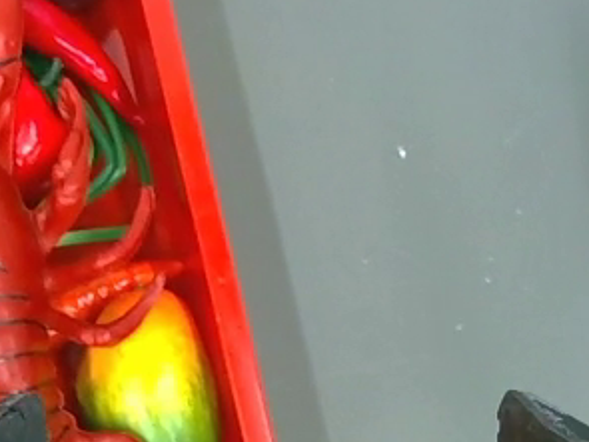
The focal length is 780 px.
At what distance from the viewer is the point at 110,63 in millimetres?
410

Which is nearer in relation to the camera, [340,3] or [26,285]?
[26,285]

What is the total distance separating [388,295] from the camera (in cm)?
44.6

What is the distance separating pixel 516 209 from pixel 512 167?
0.026 metres

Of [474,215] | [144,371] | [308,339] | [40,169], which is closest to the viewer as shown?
[144,371]

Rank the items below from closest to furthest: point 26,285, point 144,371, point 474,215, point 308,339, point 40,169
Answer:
1. point 26,285
2. point 144,371
3. point 40,169
4. point 308,339
5. point 474,215

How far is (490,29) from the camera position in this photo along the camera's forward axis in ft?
1.635

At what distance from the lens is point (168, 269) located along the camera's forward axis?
15.66 inches

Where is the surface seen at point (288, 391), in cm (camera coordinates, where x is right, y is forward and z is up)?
(-0.3, 42.2, -9.3)

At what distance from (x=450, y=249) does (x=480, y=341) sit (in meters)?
0.056

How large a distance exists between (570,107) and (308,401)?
0.798 feet

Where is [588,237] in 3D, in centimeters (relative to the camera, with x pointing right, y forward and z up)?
(17.6, 47.5, -1.0)

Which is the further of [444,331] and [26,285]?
[444,331]

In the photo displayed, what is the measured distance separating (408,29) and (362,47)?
32 mm

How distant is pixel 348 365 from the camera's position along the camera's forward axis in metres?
0.432

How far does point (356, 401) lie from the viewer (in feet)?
1.402

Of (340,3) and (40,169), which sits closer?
(40,169)

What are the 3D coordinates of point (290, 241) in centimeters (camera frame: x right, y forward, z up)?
(-0.2, 44.4, -1.2)

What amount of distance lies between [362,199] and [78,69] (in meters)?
0.171

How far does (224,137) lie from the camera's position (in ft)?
1.484

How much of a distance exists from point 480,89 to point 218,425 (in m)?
0.260

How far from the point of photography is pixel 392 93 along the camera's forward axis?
18.77 inches

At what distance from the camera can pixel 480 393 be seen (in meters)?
0.441
